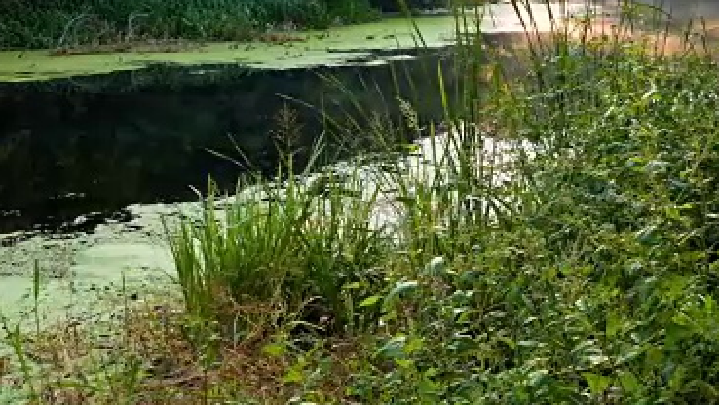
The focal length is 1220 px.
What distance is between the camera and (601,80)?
4178 mm

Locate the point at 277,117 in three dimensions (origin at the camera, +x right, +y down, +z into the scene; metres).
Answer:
(-0.57, -0.59, 8.52)

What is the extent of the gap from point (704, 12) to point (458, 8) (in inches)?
673

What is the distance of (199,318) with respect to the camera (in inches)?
138

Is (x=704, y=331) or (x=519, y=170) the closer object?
(x=704, y=331)

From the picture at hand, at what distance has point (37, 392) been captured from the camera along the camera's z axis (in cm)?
340

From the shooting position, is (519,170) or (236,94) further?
(236,94)

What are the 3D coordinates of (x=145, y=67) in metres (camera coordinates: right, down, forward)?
(-2.11, -1.34, 12.15)

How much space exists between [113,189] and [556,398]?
4627 millimetres

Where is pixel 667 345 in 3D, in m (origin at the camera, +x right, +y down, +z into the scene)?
(0.53, 0.25, 2.09)

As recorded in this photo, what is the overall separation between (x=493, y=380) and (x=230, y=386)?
866mm

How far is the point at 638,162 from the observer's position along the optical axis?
9.77ft

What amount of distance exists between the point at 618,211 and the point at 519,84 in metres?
2.05

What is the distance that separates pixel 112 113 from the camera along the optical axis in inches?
374

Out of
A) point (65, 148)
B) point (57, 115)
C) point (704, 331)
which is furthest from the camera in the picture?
point (57, 115)

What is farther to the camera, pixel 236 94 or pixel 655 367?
pixel 236 94

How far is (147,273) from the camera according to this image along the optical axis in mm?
4681

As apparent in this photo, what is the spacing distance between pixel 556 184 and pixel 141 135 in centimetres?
553

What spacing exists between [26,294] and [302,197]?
104 cm

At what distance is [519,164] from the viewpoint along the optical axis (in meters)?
3.88

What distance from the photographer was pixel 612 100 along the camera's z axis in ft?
11.8

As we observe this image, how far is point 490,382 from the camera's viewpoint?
2.20 metres

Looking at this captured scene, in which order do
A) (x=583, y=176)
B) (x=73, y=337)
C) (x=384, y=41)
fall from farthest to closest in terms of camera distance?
(x=384, y=41)
(x=73, y=337)
(x=583, y=176)
